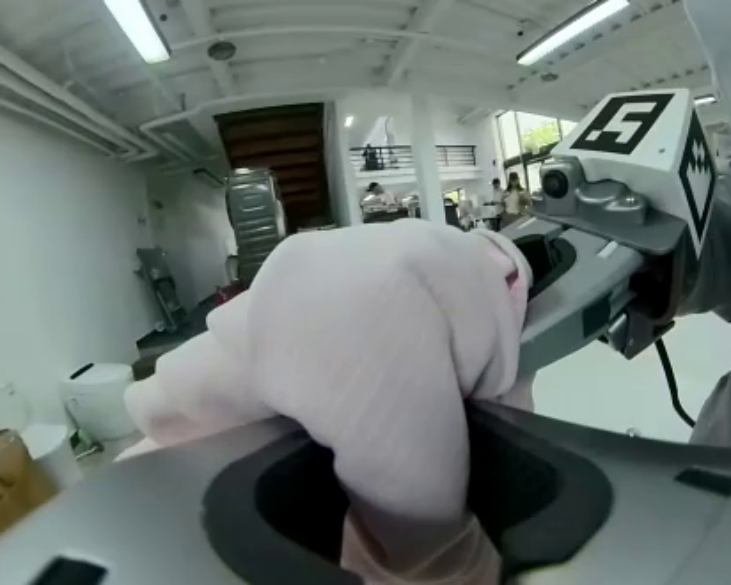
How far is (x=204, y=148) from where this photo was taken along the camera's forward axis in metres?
3.303

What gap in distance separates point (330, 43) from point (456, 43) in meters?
1.170

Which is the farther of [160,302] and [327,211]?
[327,211]

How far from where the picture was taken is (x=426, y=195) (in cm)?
288.3

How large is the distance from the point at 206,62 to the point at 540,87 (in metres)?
3.843

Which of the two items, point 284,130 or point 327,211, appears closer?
point 284,130

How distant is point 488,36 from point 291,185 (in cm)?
329.0

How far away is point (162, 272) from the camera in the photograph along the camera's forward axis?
320.7 centimetres

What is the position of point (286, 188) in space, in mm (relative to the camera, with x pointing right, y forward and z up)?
(-1265, 4001, 1607)

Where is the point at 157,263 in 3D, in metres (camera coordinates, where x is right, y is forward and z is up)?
(-2.758, 3.140, 0.344)

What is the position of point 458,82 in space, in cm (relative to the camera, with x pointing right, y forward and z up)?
(113.4, 274.1, 273.4)

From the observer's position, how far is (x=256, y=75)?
222.1 centimetres

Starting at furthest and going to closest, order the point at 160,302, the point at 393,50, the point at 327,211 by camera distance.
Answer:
1. the point at 327,211
2. the point at 160,302
3. the point at 393,50

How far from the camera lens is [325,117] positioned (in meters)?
3.004

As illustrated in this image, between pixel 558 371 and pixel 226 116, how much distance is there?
375.9 cm

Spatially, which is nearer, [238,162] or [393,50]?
[393,50]

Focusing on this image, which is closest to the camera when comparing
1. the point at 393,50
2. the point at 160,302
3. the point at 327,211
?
the point at 393,50

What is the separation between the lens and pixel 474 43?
6.258 feet

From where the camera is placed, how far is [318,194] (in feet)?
13.994

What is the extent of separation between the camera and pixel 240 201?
272.3 cm

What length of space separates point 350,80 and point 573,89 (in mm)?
3380

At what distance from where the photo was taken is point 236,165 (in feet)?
10.909

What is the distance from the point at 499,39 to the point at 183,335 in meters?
4.762
